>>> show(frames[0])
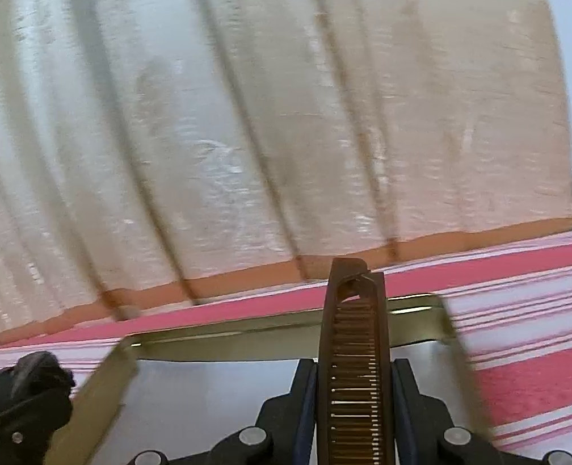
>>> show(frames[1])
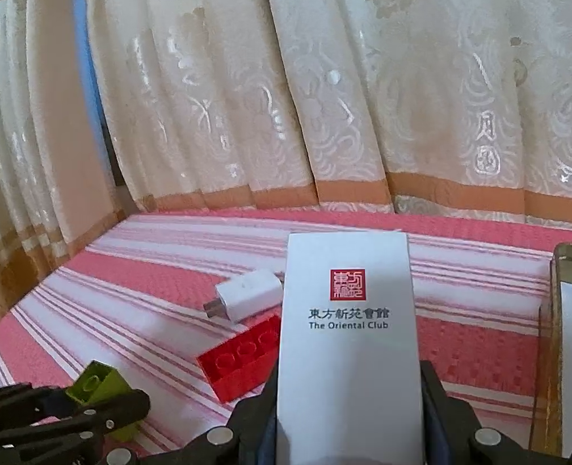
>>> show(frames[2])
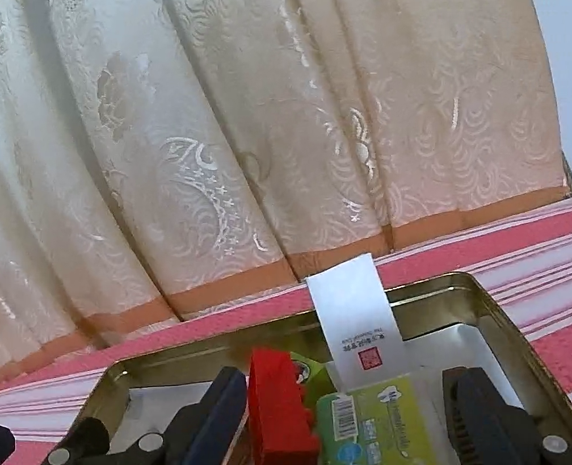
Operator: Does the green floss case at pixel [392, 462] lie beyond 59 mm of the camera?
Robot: Yes
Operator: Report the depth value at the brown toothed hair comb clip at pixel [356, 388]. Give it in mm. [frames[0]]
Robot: 100 mm
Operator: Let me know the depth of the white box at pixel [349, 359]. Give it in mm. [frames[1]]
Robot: 90 mm
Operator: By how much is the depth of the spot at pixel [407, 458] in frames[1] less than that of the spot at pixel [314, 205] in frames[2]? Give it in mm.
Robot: 288 mm
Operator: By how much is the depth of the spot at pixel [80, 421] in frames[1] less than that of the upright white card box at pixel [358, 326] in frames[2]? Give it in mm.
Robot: 51 mm
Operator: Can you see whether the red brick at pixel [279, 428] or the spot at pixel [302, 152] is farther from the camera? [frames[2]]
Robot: The spot at pixel [302, 152]
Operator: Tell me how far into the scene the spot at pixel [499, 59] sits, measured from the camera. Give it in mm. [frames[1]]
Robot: 247 mm
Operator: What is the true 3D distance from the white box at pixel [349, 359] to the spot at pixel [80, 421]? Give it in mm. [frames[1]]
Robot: 142 mm
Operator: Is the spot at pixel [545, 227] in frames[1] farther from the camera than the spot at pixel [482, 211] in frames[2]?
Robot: No
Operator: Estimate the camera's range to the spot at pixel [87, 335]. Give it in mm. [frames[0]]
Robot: 455 mm
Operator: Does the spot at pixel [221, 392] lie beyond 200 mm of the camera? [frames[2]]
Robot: No
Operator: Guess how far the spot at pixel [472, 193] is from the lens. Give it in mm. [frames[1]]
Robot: 330 mm
